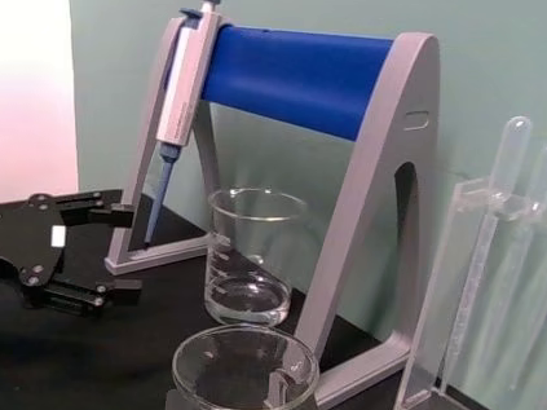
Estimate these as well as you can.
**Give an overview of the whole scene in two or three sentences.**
A dark tabletop holds lab equipment in front of a pale green wall. A grey stand with a blue panel supports a pipette, with clear glass beakers near it and a clear rack of glass tubes on the right. Black gripper jaws come in from the left.

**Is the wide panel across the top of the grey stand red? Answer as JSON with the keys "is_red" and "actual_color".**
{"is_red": false, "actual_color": "blue"}

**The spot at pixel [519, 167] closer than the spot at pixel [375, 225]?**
yes

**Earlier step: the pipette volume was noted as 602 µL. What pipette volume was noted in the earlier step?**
The noted pipette volume was 602 µL.

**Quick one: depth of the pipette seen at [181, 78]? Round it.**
0.47 meters

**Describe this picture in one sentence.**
A black robot gripper reaches in over a dark table holding a pipette on a grey and blue stand, clear glass beakers and a clear rack of glass tubes.

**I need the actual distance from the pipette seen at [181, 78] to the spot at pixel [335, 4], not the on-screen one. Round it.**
0.16 meters

